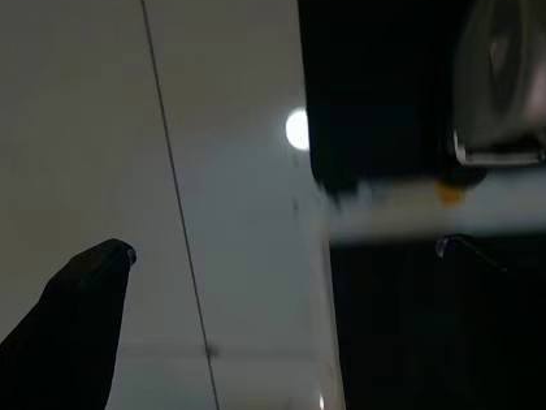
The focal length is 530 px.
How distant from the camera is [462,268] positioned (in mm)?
102

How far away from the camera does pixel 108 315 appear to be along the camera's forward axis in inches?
3.67

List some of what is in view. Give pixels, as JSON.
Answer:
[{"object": "black mat", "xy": [378, 7]}]

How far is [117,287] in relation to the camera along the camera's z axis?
0.098 metres

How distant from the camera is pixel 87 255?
0.093 m

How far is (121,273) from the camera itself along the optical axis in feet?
0.326
